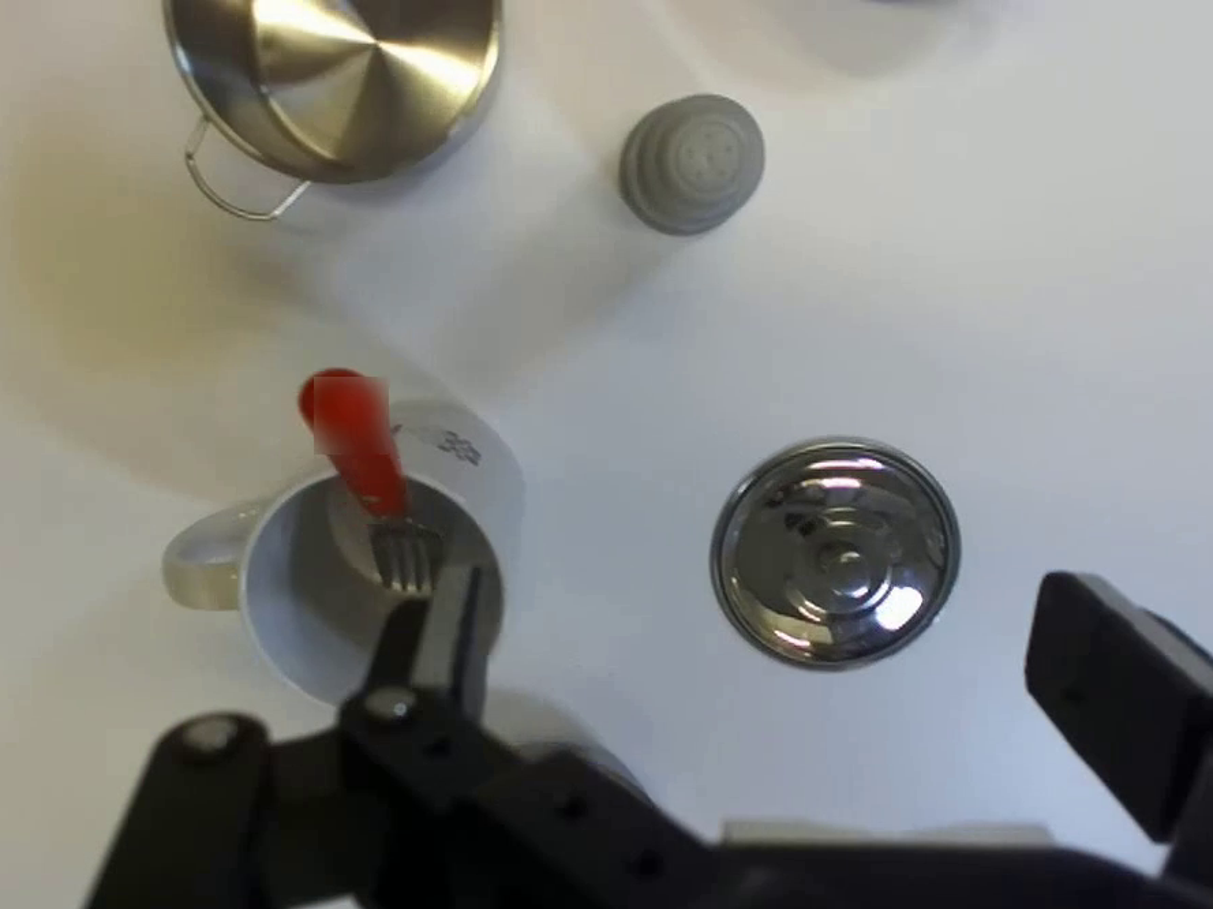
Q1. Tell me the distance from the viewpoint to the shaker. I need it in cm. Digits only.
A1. 28.7

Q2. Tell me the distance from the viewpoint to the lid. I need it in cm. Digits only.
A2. 39.4

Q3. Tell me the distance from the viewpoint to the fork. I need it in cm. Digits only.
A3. 24.8

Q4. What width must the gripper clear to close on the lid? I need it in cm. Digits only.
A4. 9.7

